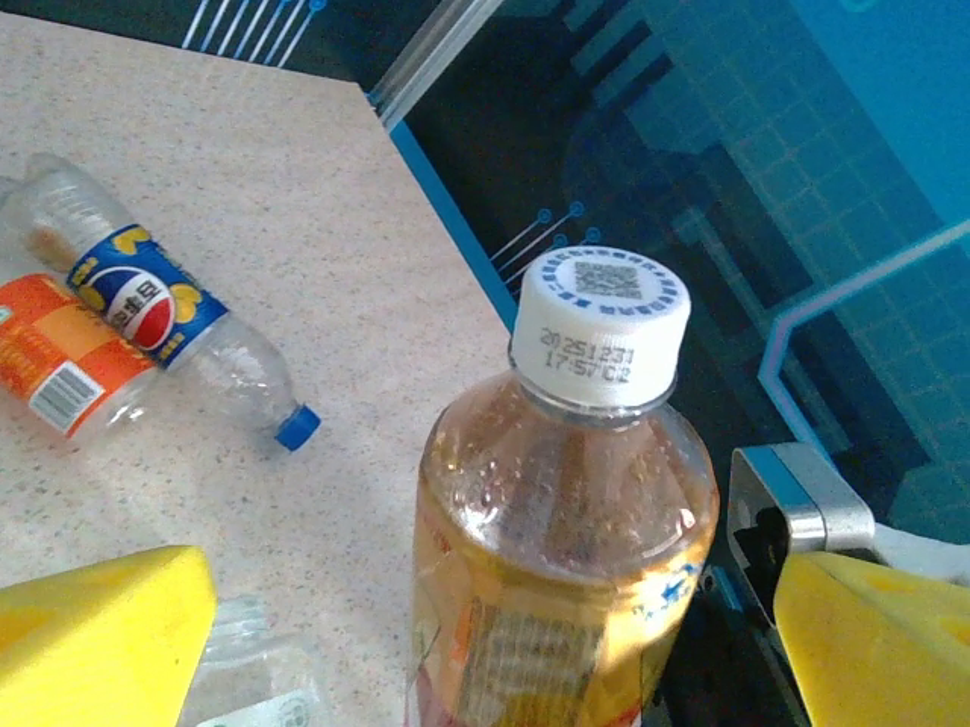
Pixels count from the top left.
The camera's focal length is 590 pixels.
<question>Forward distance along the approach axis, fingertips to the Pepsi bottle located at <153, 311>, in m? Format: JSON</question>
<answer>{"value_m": 0.258}</answer>
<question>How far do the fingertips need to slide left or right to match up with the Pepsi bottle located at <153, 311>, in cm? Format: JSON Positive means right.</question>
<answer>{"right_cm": -20.6}</answer>
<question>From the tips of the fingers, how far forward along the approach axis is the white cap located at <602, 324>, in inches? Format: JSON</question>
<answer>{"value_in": 1.3}</answer>
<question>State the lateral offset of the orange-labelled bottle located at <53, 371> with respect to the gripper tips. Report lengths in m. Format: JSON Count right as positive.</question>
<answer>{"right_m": -0.225}</answer>
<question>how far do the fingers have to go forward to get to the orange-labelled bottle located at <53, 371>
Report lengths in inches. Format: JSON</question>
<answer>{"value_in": 7.6}</answer>
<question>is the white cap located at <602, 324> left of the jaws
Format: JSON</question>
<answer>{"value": false}</answer>
